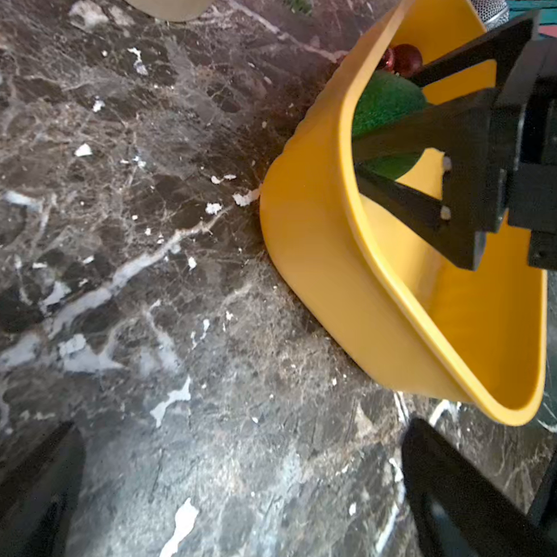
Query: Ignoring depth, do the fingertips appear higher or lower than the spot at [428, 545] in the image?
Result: Higher
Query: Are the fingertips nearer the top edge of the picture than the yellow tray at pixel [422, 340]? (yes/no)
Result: No
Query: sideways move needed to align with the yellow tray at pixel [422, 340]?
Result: 67 millimeters to the right
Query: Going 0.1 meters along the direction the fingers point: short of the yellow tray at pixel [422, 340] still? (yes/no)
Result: No
